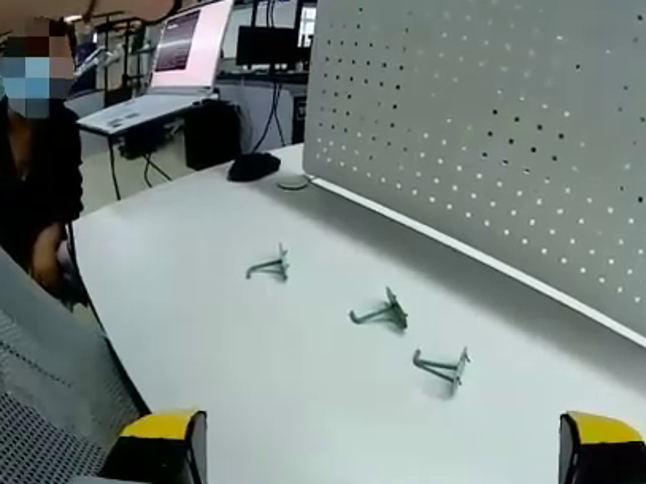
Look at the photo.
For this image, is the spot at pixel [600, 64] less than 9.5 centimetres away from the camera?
no

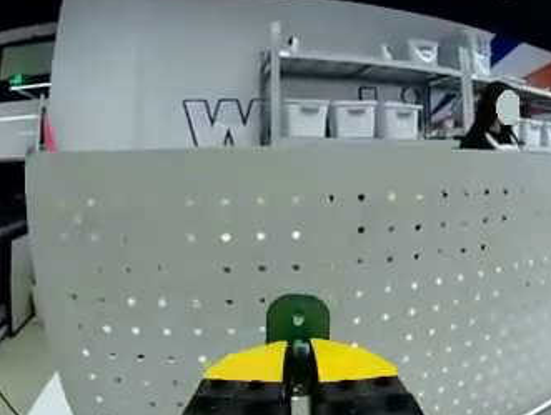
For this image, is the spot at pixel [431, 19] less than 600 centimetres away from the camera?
yes

